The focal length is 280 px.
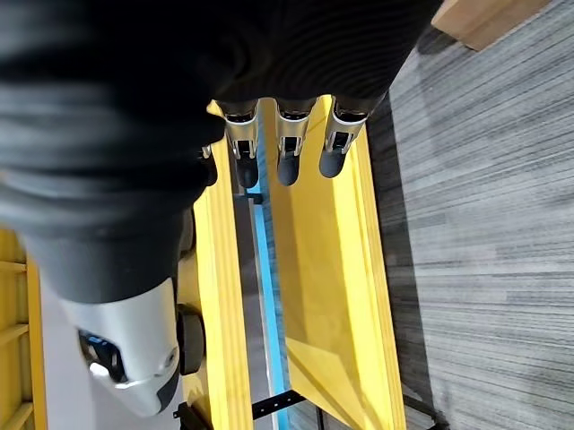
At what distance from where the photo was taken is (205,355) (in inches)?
19.10

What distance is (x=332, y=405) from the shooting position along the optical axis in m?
0.758

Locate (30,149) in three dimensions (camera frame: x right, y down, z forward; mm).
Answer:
(-41, -13, 47)

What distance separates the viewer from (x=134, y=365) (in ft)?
0.243

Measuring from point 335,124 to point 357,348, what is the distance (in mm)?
640

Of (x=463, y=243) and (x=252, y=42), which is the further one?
(x=463, y=243)

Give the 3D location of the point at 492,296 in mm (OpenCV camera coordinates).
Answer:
(450, 139, 572)

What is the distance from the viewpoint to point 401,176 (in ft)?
2.390

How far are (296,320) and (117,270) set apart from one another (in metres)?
0.887

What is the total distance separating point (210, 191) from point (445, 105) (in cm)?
55.7

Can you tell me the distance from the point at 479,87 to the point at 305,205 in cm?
45.9

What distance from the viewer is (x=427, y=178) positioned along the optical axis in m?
0.670

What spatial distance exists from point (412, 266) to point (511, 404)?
33.0 cm

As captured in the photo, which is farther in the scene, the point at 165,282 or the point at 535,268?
the point at 535,268

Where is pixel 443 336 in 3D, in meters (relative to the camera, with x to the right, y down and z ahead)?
(0.406, 0.258, 0.666)

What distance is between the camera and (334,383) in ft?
2.436

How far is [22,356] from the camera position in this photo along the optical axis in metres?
0.662

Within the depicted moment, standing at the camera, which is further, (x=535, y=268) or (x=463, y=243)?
(x=463, y=243)

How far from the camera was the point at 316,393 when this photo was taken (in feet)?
2.696

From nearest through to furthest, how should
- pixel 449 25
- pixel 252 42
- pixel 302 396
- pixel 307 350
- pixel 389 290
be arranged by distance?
pixel 252 42 < pixel 449 25 < pixel 389 290 < pixel 307 350 < pixel 302 396

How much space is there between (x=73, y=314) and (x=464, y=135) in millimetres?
727

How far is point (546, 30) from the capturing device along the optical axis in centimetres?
46.1

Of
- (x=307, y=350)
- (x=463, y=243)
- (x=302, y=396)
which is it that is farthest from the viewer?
(x=302, y=396)
